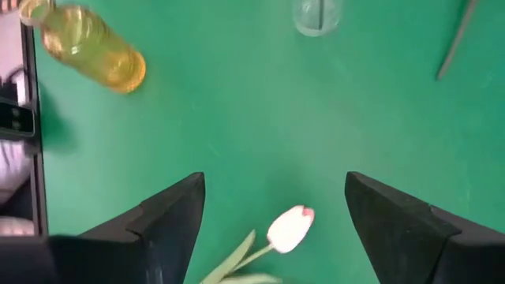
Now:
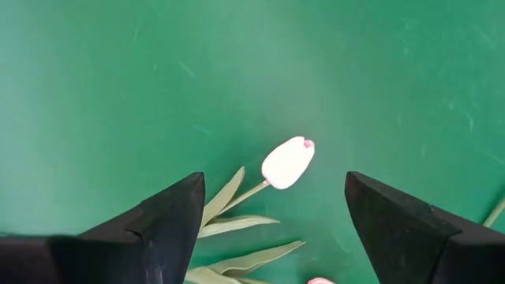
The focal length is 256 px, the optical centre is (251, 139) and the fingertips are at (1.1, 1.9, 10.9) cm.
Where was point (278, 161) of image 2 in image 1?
[282, 226]
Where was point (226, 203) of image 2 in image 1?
[238, 261]
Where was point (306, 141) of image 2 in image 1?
[306, 209]
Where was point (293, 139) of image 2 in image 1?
[294, 207]
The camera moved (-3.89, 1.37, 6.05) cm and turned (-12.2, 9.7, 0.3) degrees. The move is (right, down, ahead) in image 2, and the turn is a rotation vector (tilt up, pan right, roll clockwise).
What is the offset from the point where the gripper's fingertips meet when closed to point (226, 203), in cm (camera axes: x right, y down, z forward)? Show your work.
Same point in image 1: (238, 261)
Lens distortion: small
Without the rotation = (238, 261) rotated by (12.2, -9.7, -0.3) degrees = (197, 201)
Disparity in x = 197 - 226 = -29 px
Pixels from centre = 197 - 251 = -54 px
Depth = (focal length * move right - pixels from centre * move ahead) / disparity = (256 * (-3.89) - (-54) * 6.05) / (-29) = (-995.84 - (-326.7)) / (-29) = -669.14 / (-29) = 23.1 cm
Right of the camera = (x - centre x) * depth / focal length = (226 - 251) * 23.1 / 256 = -2.3 cm
Down from the camera = (y - centre y) * depth / focal length = (203 - 139) * 23.1 / 256 = 5.8 cm
From the fingertips = (right, down, depth) - fingertips = (-2.3, 5.8, 23.1) - (1.1, 1.9, 10.9) = (-3.4, 3.9, 12.2) cm
Between the fingers? no
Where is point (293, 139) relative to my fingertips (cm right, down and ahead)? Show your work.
Same point in image 1: (294, 207)
Lens distortion: small
Without the rotation = (294, 207) rotated by (12.2, -9.7, -0.3) degrees = (250, 150)
Disparity in x = 250 - 293 = -43 px
Pixels from centre = 250 - 251 = -1 px
Depth = (focal length * move right - pixels from centre * move ahead) / disparity = (256 * (-3.89) - (-1) * 6.05) / (-43) = (-995.84 - (-6.05)) / (-43) = -989.79 / (-43) = 23.0 cm
Right of the camera = (x - centre x) * depth / focal length = (293 - 251) * 23.0 / 256 = 3.8 cm
Down from the camera = (y - centre y) * depth / focal length = (139 - 139) * 23.0 / 256 = 0.0 cm
From the fingertips = (right, down, depth) - fingertips = (3.8, 0.0, 23.0) - (1.1, 1.9, 10.9) = (2.7, -1.9, 12.1) cm
Between the fingers? no
